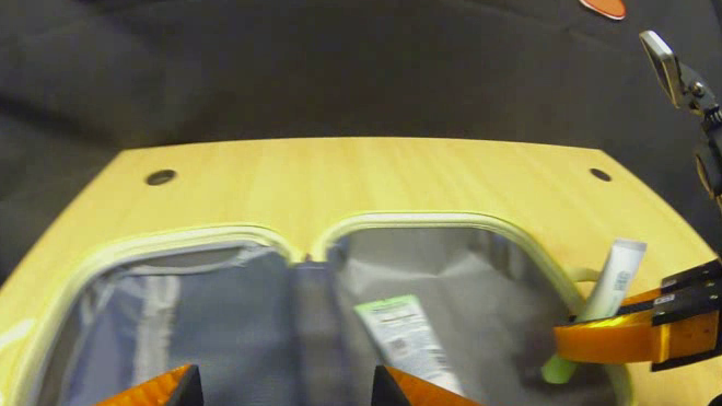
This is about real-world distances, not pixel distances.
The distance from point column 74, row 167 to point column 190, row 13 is 18.0 inches.
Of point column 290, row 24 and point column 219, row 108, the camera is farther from point column 219, row 108.
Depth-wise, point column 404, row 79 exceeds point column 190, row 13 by 6.3 inches.
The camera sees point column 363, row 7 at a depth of 19.7 inches.
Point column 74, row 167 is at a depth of 22.4 inches.
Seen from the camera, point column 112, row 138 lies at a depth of 22.8 inches.
